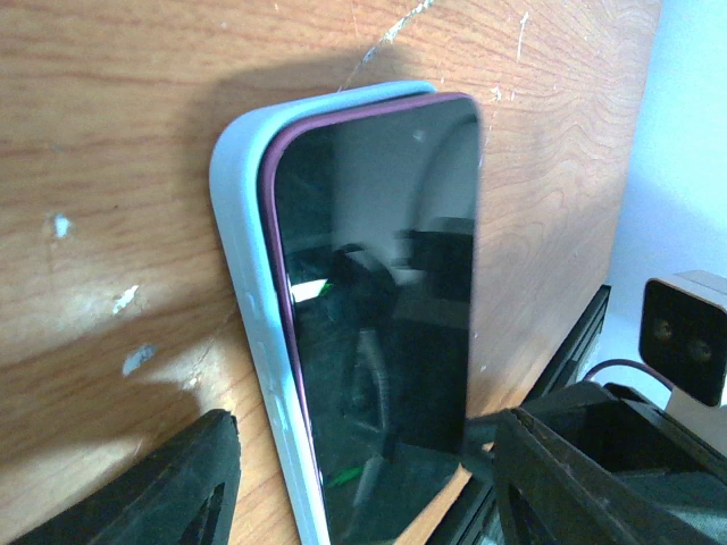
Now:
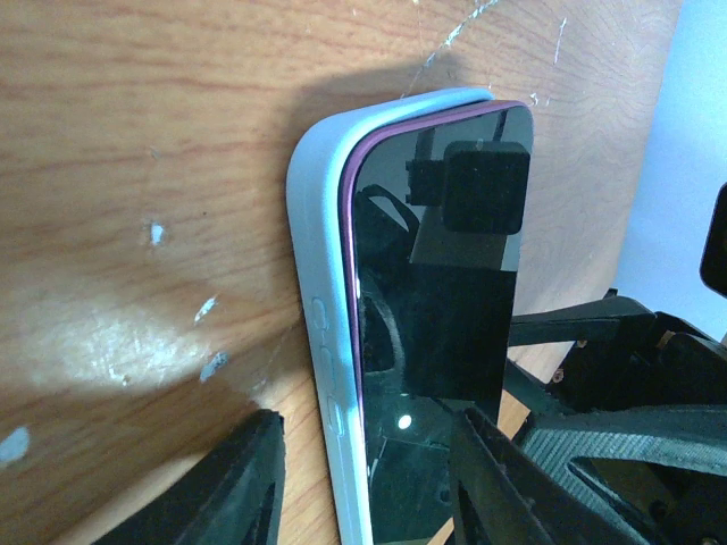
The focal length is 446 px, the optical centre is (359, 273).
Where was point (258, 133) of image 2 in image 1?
[172, 127]
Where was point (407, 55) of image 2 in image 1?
[341, 49]
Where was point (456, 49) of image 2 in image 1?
[399, 43]
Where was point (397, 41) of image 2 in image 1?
[328, 35]
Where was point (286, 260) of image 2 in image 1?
[215, 254]
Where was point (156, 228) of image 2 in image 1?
[60, 221]
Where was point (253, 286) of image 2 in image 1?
[179, 280]
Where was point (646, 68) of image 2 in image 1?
[627, 63]
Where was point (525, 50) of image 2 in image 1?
[481, 44]
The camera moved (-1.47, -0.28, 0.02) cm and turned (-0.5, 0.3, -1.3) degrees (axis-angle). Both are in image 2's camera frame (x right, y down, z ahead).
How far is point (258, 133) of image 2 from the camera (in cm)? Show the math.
In image 1: (172, 127)
Lens distortion: small
Without the rotation = (172, 127) rotated by (0.5, -0.3, 1.3) degrees = (172, 118)
Shift in x = 172 - 258 = -86 px
Pixels from centre = 172 - 359 = -187 px
Depth = (focal length * move right - pixels from centre * move ahead) / shift = (446 * (-1.47) - (-187) * 0.02) / (-86) = (-655.62 - (-3.74)) / (-86) = -651.88 / (-86) = 7.6 cm
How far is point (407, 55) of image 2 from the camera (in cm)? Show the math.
In image 1: (341, 49)
Lens distortion: small
Without the rotation = (341, 49) rotated by (0.5, -0.3, 1.3) degrees = (344, 44)
Shift in x = 344 - 407 = -63 px
Pixels from centre = 344 - 359 = -15 px
Depth = (focal length * move right - pixels from centre * move ahead) / shift = (446 * (-1.47) - (-15) * 0.02) / (-63) = (-655.62 - (-0.3)) / (-63) = -655.32 / (-63) = 10.4 cm
